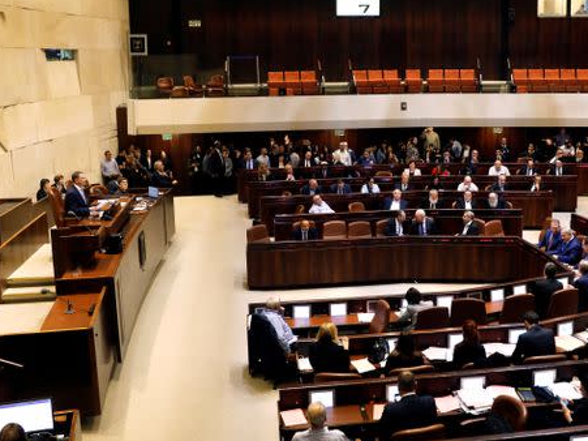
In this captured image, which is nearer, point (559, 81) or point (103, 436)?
point (103, 436)

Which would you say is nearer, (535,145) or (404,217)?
(404,217)

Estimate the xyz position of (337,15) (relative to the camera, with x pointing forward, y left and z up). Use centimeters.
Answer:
(2145, -132, 631)

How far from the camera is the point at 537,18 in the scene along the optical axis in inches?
836

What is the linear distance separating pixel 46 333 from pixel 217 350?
254 centimetres

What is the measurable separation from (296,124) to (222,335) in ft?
35.0

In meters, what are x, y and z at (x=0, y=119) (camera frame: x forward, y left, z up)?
(13.08, 5.15, 1.81)

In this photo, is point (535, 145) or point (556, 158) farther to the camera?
point (535, 145)

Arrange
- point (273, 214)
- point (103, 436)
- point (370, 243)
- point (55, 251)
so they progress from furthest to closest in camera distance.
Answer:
point (273, 214) > point (370, 243) > point (55, 251) > point (103, 436)

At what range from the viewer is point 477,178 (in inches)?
590

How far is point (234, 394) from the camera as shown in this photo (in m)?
7.65

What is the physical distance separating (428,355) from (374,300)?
157 cm

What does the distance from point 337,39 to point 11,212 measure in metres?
12.8

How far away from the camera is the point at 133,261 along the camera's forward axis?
9784 mm

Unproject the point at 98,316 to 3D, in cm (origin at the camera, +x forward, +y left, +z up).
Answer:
(735, 192, -94)

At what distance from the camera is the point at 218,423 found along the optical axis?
709cm

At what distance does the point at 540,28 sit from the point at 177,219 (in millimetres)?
12964

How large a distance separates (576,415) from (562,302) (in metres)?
2.72

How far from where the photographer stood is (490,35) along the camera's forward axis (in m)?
21.6

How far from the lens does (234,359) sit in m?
8.52

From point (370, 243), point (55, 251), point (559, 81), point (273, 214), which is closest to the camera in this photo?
point (55, 251)

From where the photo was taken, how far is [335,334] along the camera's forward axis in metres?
6.47

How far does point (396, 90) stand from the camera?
19281 mm
